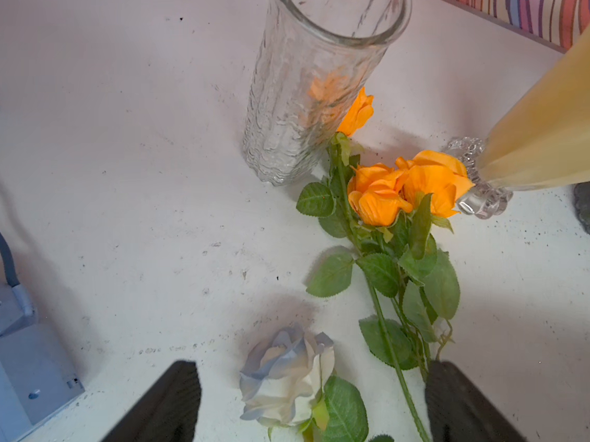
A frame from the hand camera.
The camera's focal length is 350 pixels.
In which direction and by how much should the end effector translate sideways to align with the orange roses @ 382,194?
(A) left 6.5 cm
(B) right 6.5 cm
(B)
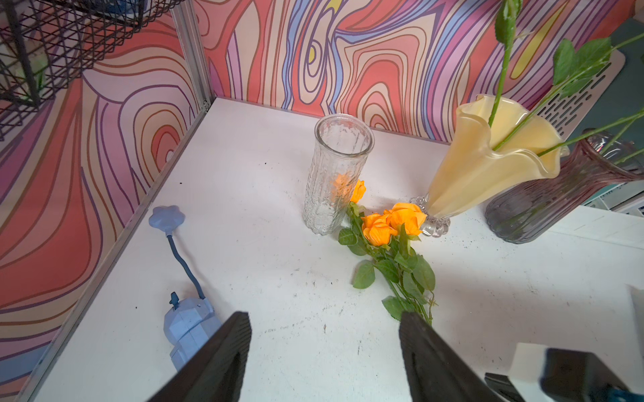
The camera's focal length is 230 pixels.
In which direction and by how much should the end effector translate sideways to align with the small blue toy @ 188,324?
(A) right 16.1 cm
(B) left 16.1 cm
(B)
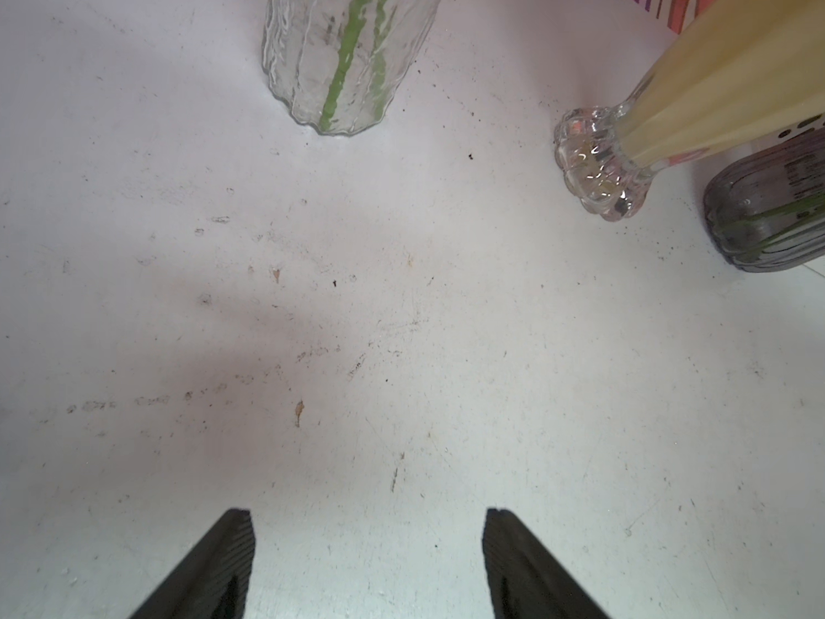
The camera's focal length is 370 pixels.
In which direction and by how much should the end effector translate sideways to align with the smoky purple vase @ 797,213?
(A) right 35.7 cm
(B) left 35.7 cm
(A)
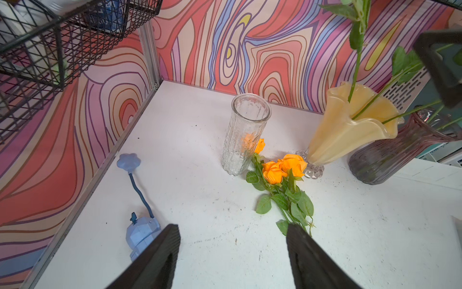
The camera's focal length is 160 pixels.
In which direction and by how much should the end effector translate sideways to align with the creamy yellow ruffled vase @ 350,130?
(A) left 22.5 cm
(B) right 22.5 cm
(B)
